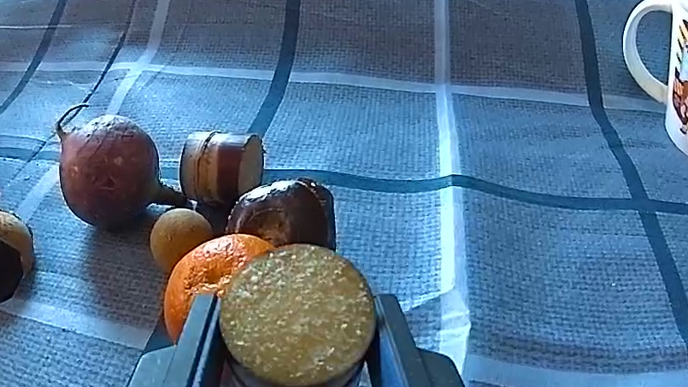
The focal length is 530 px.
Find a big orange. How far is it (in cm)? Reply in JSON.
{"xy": [207, 269], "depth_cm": 16.1}
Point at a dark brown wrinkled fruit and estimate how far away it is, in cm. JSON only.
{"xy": [292, 211], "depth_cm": 19.3}
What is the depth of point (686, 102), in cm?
23.6
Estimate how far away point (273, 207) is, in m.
0.196
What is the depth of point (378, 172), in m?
0.255
